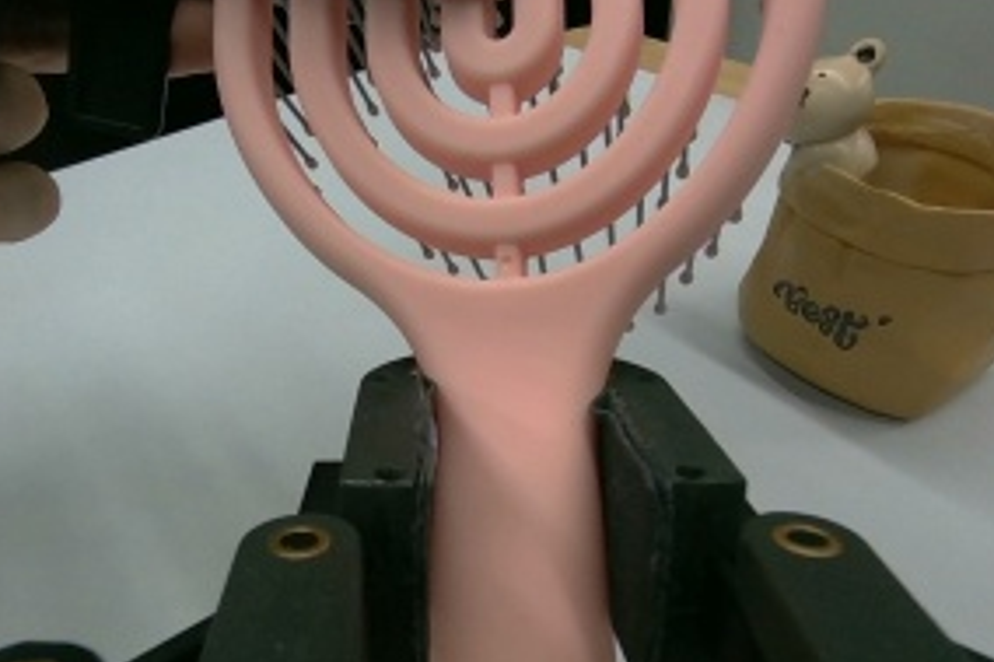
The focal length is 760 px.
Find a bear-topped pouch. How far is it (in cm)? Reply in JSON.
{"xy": [897, 264], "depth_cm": 21.4}
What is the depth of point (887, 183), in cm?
26.1
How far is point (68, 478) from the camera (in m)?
0.27
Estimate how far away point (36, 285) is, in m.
0.38
